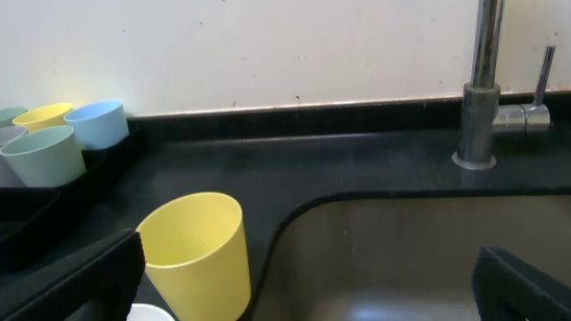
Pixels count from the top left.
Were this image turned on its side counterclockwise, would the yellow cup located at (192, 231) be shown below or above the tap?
below
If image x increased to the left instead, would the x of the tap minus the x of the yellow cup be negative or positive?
negative
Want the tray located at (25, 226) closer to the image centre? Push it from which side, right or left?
left
